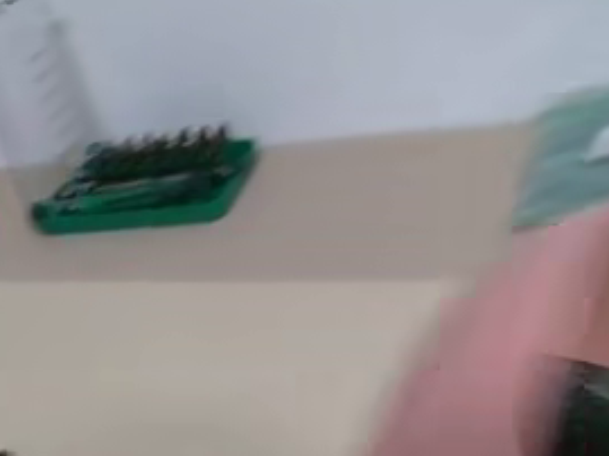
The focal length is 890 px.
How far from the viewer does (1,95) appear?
2.487ft

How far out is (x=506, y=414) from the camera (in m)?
0.09

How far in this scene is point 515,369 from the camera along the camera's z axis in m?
0.09

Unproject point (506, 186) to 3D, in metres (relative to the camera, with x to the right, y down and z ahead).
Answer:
(0.117, -0.023, 0.568)

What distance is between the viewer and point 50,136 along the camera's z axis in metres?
0.77

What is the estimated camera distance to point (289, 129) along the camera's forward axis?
699 millimetres

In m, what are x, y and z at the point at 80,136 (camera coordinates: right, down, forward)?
(-0.184, -0.076, 0.731)

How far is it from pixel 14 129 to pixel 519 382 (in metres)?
0.74

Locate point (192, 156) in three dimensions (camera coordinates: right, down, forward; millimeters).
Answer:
(-83, -52, 665)

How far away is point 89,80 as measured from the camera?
72.7 centimetres

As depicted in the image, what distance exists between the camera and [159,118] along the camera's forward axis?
2.385ft

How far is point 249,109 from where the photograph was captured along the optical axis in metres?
0.70

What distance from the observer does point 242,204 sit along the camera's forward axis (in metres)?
0.62
